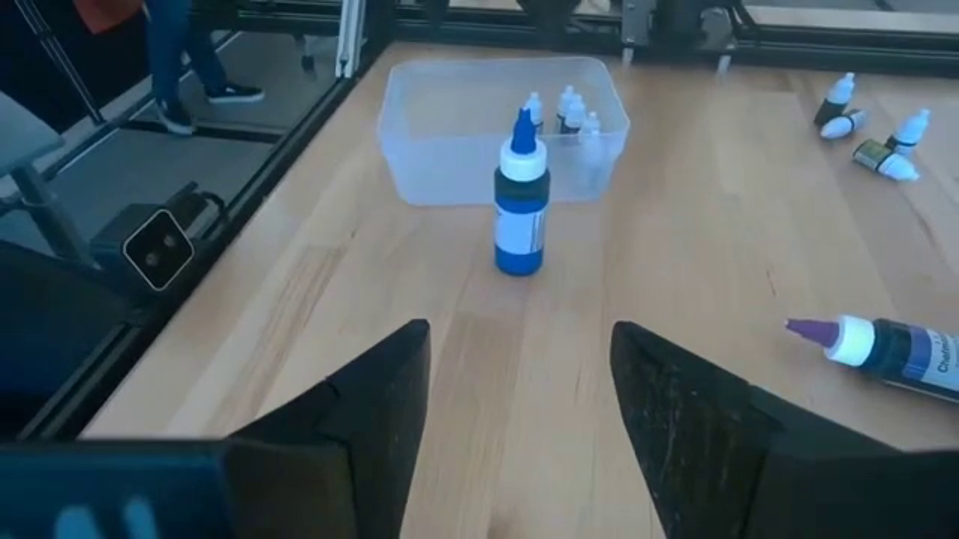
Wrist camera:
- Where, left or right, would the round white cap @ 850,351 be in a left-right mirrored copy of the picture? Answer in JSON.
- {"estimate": "left"}
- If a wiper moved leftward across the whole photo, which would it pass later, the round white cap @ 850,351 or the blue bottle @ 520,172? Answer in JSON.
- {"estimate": "the blue bottle"}
